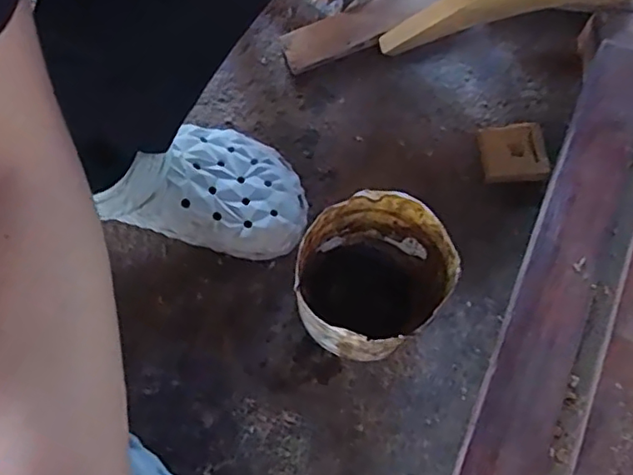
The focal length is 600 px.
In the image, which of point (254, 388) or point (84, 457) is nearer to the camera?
point (84, 457)

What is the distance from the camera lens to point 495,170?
0.599 meters

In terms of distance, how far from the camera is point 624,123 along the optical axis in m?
0.526

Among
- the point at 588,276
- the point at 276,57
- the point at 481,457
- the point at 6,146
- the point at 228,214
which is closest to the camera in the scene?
the point at 6,146

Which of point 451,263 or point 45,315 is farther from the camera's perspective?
point 451,263

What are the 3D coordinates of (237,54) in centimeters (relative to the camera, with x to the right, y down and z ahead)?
(-8.6, -20.0, 65.1)

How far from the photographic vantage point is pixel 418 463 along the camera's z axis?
508 millimetres

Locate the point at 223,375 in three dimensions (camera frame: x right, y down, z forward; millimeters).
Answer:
(-84, 124, 534)

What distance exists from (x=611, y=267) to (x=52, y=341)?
1.347 feet

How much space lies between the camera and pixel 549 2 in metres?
0.602

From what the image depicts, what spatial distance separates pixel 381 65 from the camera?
0.645 metres

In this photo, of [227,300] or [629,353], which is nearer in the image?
[629,353]

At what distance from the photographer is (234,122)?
2.052ft

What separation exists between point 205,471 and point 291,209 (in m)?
0.236

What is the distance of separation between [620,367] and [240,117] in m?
0.418

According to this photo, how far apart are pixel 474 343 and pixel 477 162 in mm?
184

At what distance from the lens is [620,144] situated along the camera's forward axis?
20.51 inches

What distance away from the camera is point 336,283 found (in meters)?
0.566

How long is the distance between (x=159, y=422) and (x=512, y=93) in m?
0.483

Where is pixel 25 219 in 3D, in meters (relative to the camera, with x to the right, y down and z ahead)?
(-0.131, -0.008, 0.263)

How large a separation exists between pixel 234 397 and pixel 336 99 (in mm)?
322

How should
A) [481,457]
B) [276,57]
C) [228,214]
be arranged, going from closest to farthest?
[481,457]
[228,214]
[276,57]

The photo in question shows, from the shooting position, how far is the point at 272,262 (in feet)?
1.850
